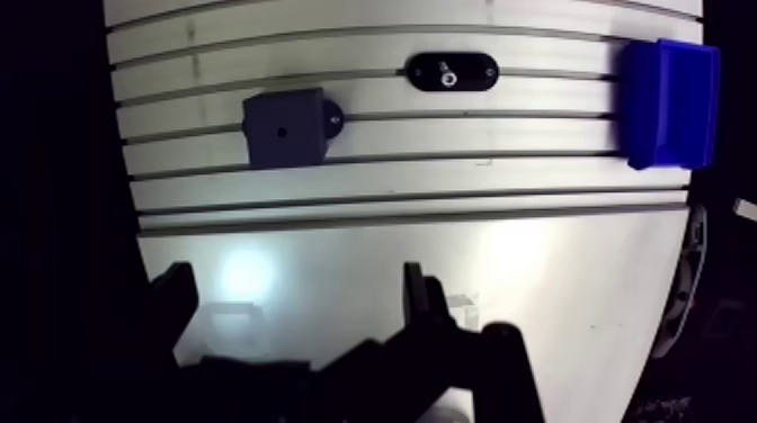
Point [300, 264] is 0.0 cm above the table.
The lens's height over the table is 49.6 cm.
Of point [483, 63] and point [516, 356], point [483, 63] is lower.
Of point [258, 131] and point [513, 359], point [258, 131] is lower.
